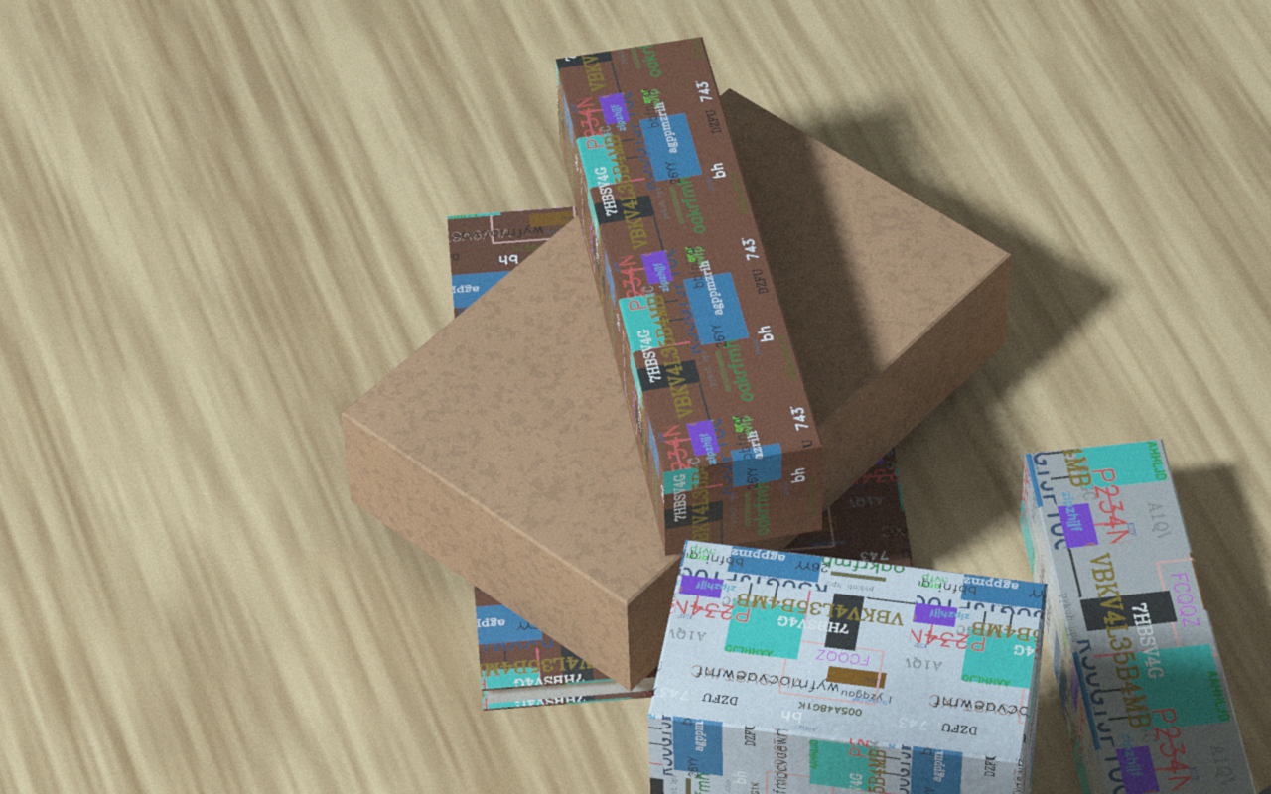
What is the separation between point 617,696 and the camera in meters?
1.311

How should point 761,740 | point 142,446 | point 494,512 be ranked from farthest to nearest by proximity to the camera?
point 142,446 → point 494,512 → point 761,740

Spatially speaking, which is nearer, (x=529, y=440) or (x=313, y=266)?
(x=529, y=440)

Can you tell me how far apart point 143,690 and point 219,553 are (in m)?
0.058

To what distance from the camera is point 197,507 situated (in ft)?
4.485

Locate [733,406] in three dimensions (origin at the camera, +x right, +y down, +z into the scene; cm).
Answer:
(2.9, 0.3, 126.3)

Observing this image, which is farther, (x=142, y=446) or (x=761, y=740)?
(x=142, y=446)

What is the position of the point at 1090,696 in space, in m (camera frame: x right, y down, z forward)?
(0.136, 0.090, 1.263)

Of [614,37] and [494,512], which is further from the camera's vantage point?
[614,37]

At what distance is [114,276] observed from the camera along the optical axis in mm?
1435

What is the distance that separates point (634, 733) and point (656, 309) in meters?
0.132

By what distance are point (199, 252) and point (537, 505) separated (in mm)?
208

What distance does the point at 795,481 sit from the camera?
126.3cm

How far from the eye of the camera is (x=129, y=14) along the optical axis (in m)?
1.520

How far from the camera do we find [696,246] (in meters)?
1.306

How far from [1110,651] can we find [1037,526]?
0.060 m

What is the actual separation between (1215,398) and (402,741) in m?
0.296

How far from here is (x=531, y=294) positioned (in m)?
1.350

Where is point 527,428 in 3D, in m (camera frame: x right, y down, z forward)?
(-0.034, 0.010, 1.313)

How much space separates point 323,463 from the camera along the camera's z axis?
4.521 feet

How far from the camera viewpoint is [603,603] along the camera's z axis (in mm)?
1276

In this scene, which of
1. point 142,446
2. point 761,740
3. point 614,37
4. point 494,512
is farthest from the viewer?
point 614,37

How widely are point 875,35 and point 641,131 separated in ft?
0.622
